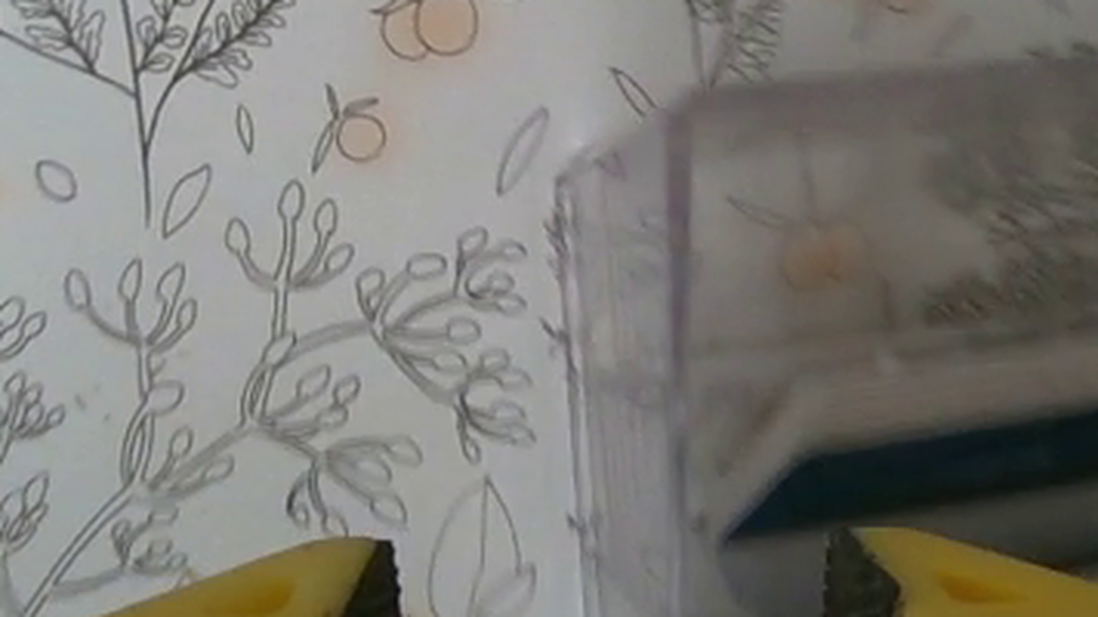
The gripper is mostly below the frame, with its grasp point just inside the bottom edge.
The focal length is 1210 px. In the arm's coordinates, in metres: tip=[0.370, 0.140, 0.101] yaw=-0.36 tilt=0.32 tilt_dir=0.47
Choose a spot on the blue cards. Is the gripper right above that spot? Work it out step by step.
Blue cards: at (1056, 458)
Where the gripper would land: (477, 255)
Error right in the image: about 0.057 m
Error up in the image: about -0.010 m
Image right, in the arm's axes = (cos(yaw), sin(yaw)) = (cos(-0.36), sin(-0.36)) = (0.936, -0.352)
Image up, in the arm's axes = (-sin(yaw), cos(yaw)) = (0.352, 0.936)
Move = error right * image right + error up * image up = 0.057 * (0.936, -0.352) + (-0.010) * (0.352, 0.936) = (0.050, -0.029) m
New position = tip + move = (0.370, 0.140) + (0.050, -0.029) = (0.420, 0.111) m
Distance to move = sqrt(0.050^2 + (-0.029)^2) = 0.058 m
Lined up (within 0.02 m)? 0.058 >= 0.02, so no
